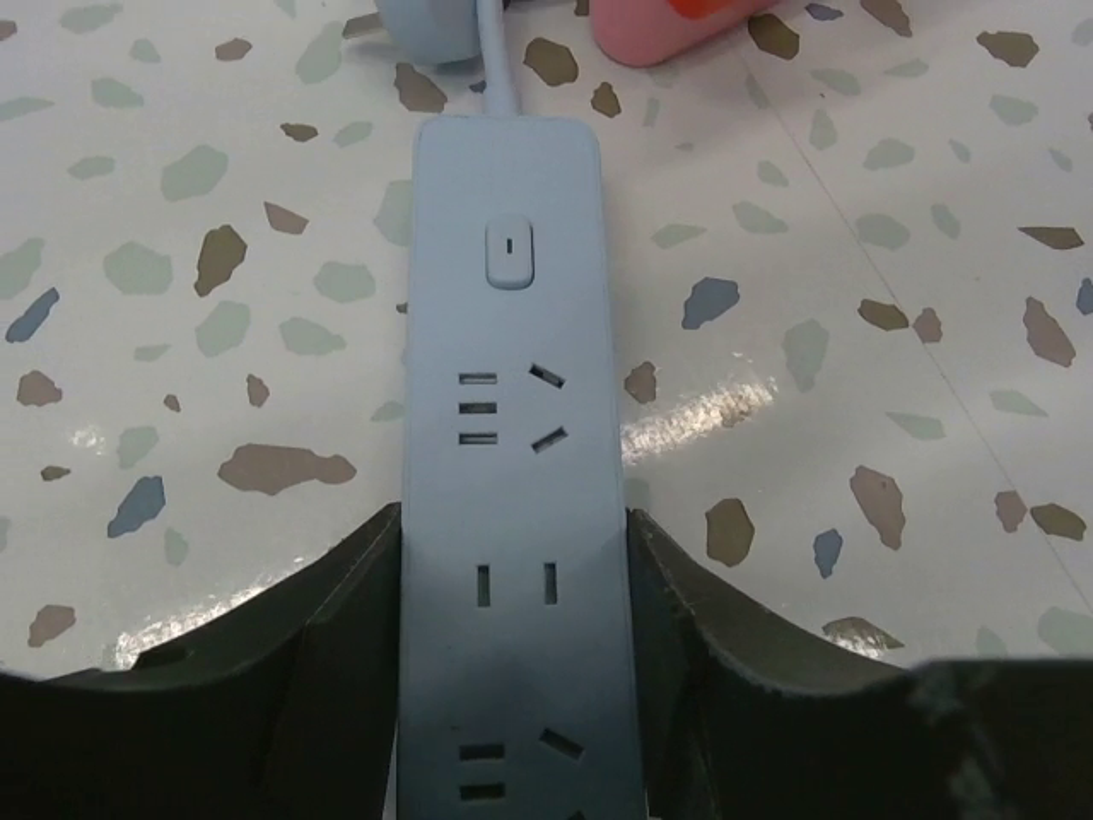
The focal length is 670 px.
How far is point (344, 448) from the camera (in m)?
0.159
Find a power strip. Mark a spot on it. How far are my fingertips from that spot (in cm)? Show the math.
Where the fingertips would meet: at (520, 525), depth ≈ 14.8 cm
Power strip: at (518, 701), depth ≈ 11.7 cm
Ahead = object depth - fingertip depth = 11.7 - 14.8 = -3.1 cm
Right of the fingertips ≈ 0.1 cm
Down from the fingertips ≈ 2.6 cm
Straight-line distance = sqrt(ahead^2 + right^2 + down^2) = sqrt((-3.1)^2 + 0.1^2 + 2.6^2) = 4.0 cm
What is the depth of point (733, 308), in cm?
17.7
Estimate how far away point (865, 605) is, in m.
0.155
